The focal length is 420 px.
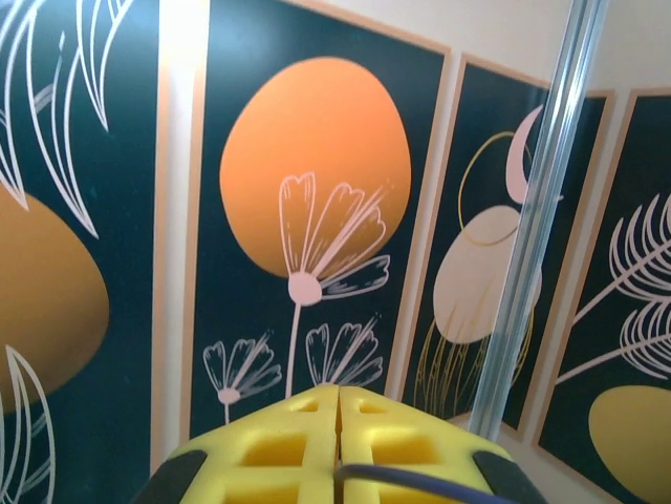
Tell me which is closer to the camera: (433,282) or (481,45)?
(481,45)

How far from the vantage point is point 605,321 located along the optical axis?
65.6 centimetres

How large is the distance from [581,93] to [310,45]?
481 mm

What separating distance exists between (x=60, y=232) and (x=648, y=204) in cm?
74.3

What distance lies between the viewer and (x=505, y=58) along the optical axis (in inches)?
23.70

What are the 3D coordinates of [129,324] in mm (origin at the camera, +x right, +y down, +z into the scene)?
(-207, 72, 418)

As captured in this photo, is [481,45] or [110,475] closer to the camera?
[110,475]

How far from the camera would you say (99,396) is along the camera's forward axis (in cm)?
42.1

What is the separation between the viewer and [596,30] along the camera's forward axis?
0.640 m

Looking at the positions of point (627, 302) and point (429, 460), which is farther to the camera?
point (627, 302)

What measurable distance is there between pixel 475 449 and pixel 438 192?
56.8 centimetres

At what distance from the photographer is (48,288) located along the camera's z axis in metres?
0.370

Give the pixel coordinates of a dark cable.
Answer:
(419, 482)

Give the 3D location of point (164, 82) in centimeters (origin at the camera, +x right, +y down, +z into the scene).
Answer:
(-15.4, -15.6, 37.3)

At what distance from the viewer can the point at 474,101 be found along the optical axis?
59.1 centimetres

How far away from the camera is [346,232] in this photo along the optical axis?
53.4cm

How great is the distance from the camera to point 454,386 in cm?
77.0

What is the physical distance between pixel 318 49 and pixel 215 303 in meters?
0.298
